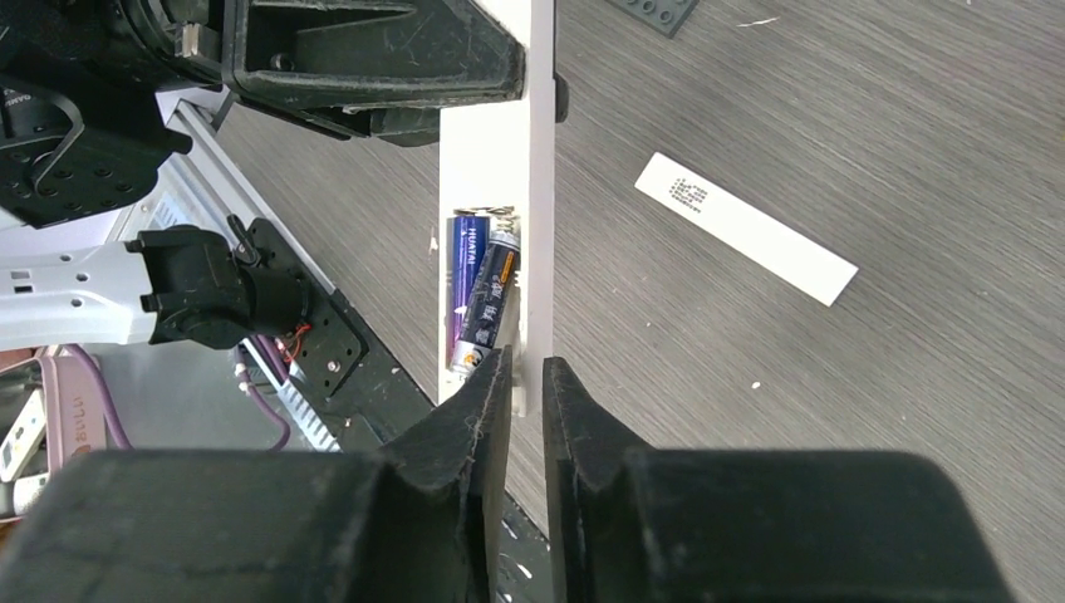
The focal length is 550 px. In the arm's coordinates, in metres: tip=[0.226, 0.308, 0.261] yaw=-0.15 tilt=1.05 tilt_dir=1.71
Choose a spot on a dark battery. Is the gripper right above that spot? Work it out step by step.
Dark battery: pixel (500, 263)
Going straight down, the gripper lands at: (528, 364)
Error right in the image ≈ -0.005 m
Error up in the image ≈ 0.029 m
Image right, in the arm's axes = (cos(yaw), sin(yaw)) = (cos(-0.15), sin(-0.15)) = (0.989, -0.149)
Image up, in the arm's axes = (-sin(yaw), cos(yaw)) = (0.149, 0.989)
Move = error right * image right + error up * image up = -0.005 * (0.989, -0.149) + 0.029 * (0.149, 0.989) = (-0.001, 0.029) m
Goal = tip + move = (0.226, 0.308) + (-0.001, 0.029) = (0.225, 0.337) m
Distance to move = sqrt((-0.001)^2 + 0.029^2) = 0.029 m
Lined up (within 0.02 m)? 0.029 >= 0.02, so no
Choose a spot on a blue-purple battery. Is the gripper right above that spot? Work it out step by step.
Blue-purple battery: pixel (471, 225)
Going straight down, the gripper lands at: (528, 364)
Error right in the image ≈ -0.015 m
Error up in the image ≈ 0.039 m
Image right, in the arm's axes = (cos(yaw), sin(yaw)) = (cos(-0.15), sin(-0.15)) = (0.989, -0.149)
Image up, in the arm's axes = (-sin(yaw), cos(yaw)) = (0.149, 0.989)
Move = error right * image right + error up * image up = -0.015 * (0.989, -0.149) + 0.039 * (0.149, 0.989) = (-0.009, 0.041) m
Goal = tip + move = (0.226, 0.308) + (-0.009, 0.041) = (0.217, 0.349) m
Distance to move = sqrt((-0.009)^2 + 0.041^2) = 0.042 m
Lined up (within 0.02 m)? 0.042 >= 0.02, so no
